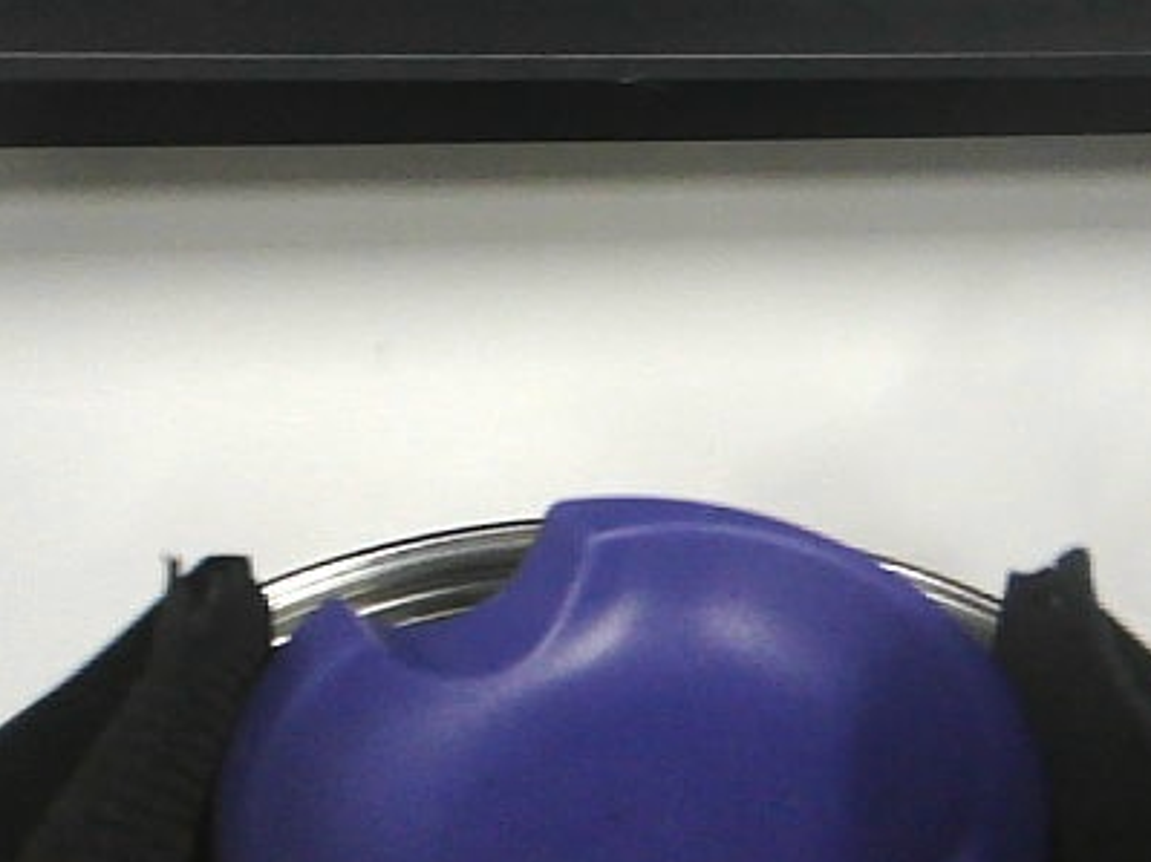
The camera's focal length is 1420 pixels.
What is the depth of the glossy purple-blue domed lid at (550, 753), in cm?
10.2
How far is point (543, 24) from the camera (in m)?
0.36
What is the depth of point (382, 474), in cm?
43.1
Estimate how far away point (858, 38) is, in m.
0.37
